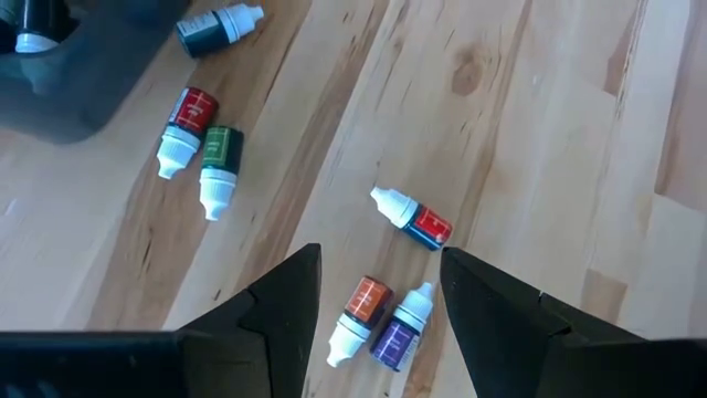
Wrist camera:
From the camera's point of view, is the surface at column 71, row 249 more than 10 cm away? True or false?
True
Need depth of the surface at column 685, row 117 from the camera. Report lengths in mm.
262 mm
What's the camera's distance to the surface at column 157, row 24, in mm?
190 mm
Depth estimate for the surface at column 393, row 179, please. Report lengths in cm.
21.4 cm
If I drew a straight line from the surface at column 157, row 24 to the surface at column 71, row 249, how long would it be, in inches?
4.9 in
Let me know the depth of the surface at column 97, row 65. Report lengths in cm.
16.3 cm
